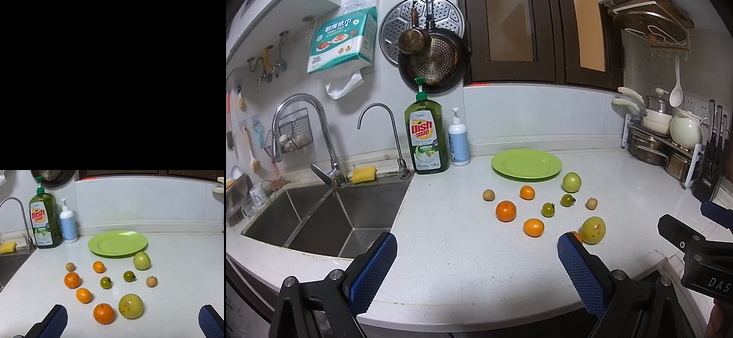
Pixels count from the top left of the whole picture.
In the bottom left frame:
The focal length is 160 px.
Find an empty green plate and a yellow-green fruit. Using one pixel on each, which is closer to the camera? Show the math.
Empty green plate: pixel (118, 244), depth ≈ 60.3 cm
Yellow-green fruit: pixel (131, 305), depth ≈ 28.4 cm
Compare the depths: 28.4 < 60.3
Answer: yellow-green fruit
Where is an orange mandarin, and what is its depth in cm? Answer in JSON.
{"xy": [103, 313], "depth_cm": 27.7}
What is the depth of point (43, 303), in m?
0.329
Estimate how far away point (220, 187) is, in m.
0.631
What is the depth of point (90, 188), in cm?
61.1
